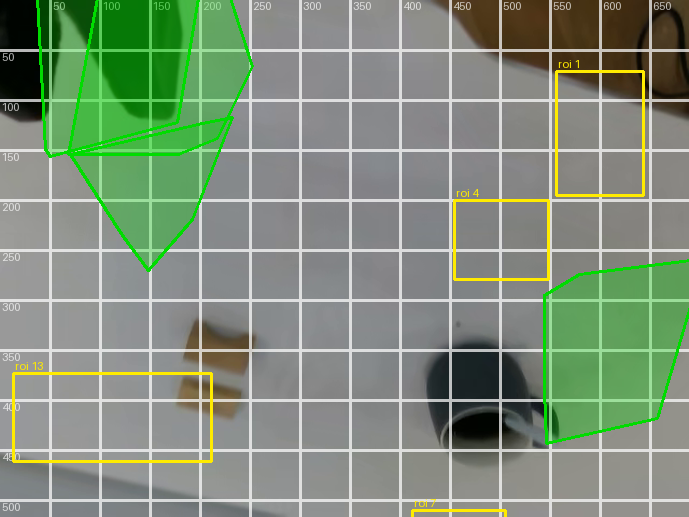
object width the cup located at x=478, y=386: 0.091 m
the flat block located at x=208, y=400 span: 0.063 m
